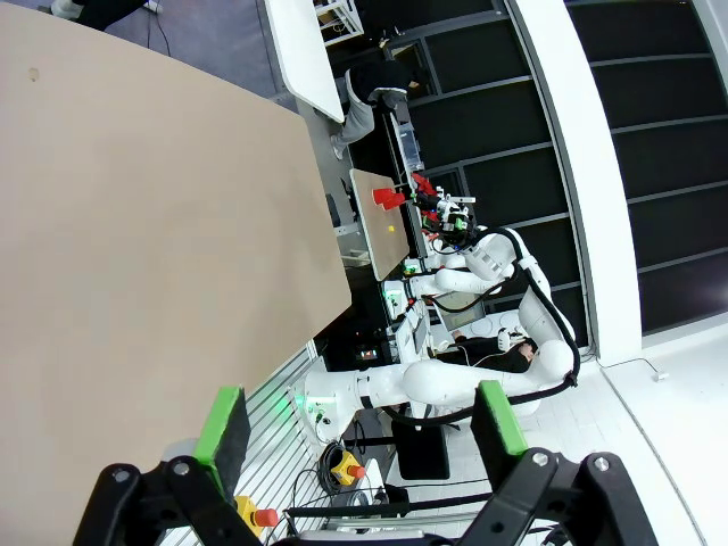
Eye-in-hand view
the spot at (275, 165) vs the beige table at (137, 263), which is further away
The spot at (275, 165)

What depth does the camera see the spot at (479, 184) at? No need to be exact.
3.6 metres

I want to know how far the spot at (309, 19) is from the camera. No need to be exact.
1.5 metres

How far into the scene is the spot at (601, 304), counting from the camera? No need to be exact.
3.4 metres

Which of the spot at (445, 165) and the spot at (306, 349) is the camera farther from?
The spot at (445, 165)

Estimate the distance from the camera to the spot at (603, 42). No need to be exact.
2.9 metres

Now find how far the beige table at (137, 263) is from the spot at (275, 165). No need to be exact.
0.5 metres

